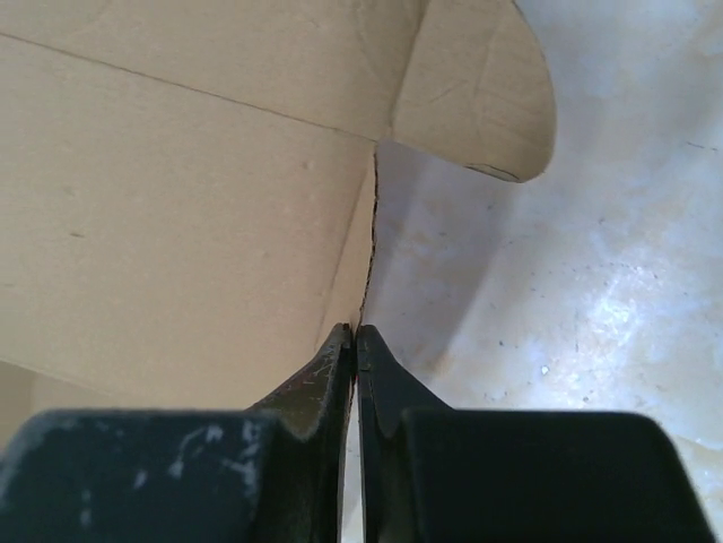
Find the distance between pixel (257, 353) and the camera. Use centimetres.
Pixel (257, 353) sits 23.3 centimetres from the camera.
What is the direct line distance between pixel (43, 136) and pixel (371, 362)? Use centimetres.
As the crow flies, pixel (43, 136) to pixel (371, 362) is 21.7 centimetres.
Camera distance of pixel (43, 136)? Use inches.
The depth of pixel (43, 136) is 8.6 inches.
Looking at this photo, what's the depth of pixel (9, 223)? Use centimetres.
The z-distance from the camera to pixel (9, 223) is 22.7 centimetres.
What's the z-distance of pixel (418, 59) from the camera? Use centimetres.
Seen from the camera, pixel (418, 59) lies at a depth of 20.1 centimetres.
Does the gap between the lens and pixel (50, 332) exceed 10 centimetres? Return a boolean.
True
